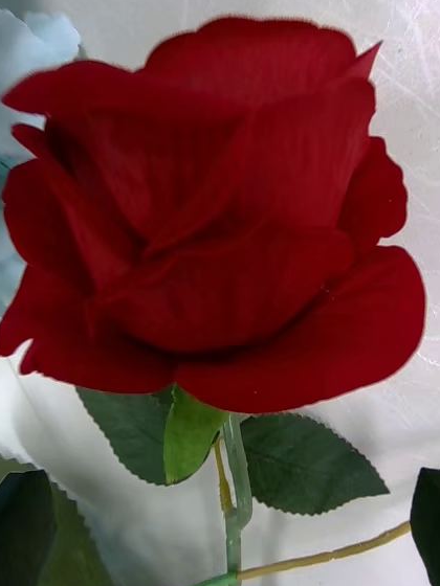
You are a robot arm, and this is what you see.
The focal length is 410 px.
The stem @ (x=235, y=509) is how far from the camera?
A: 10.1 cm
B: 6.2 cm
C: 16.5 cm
C
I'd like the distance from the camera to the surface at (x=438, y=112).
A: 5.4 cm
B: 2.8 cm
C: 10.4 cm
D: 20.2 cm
C
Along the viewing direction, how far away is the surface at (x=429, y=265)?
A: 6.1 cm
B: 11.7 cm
B
